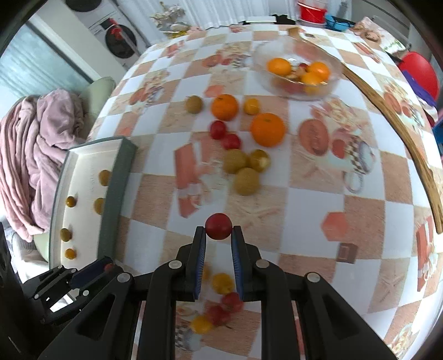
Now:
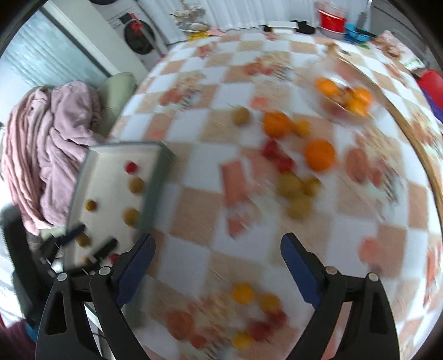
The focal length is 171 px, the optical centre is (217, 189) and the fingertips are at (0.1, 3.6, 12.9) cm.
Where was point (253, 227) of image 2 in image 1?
[203, 205]
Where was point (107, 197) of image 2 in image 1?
[83, 192]
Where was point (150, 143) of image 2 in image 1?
[116, 139]
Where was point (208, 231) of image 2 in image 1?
[164, 213]
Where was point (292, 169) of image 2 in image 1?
[238, 147]
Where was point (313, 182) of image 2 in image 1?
[260, 157]
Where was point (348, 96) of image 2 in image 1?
[301, 71]
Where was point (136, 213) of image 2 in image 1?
[104, 202]
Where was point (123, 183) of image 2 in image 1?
[95, 177]
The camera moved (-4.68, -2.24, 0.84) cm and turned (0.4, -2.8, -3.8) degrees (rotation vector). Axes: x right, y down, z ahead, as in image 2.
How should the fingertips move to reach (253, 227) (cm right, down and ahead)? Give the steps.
Same point in image 1: (203, 205)
Lens distortion: small
Without the rotation = (203, 205) rotated by (-0.4, 2.8, 3.8) degrees = (210, 205)
Shift in x = 210 − 253 = -43 px
Pixels from centre = 210 − 217 = -7 px
Depth = (focal length × move right − pixels from centre × move ahead) ÷ shift = (171 × (-4.68) − (-7) × 0.84) ÷ (-43) = (-800.28 − (-5.88)) ÷ (-43) = -794.4 ÷ (-43) = 18.5 cm
Right of the camera ≈ 4.0 cm
Down from the camera ≈ 4.3 cm
Offset = (right, down, depth) − fingertips = (4.0, 4.3, 18.5) − (0.1, 3.6, 12.9) = (3.9, 0.7, 5.6) cm
Between the fingers? no
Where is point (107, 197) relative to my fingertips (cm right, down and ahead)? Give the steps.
Same point in image 1: (83, 192)
Lens distortion: too large to triangulate
Depth by eye ≈ 25.6 cm
Right of the camera ≈ -19.5 cm
Down from the camera ≈ 1.5 cm
Offset = (right, down, depth) − fingertips = (-19.5, 1.5, 25.6) − (0.1, 3.6, 12.9) = (-19.6, -2.1, 12.7) cm
Between the fingers? no
